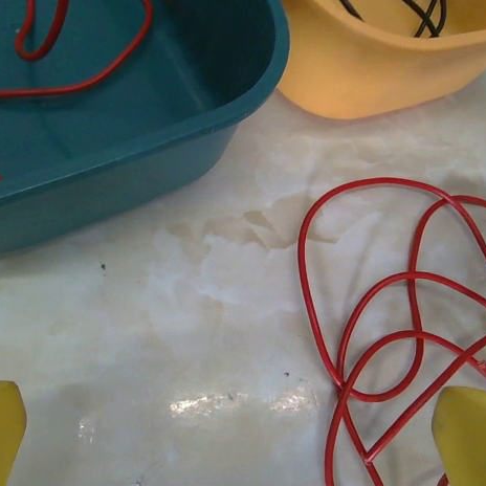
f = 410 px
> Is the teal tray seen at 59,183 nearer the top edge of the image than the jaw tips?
Yes.
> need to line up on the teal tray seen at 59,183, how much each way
Left 4.5 cm and up 4.1 cm.
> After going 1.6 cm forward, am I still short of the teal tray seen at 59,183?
Yes.
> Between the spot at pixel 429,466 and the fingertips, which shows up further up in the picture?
The fingertips.
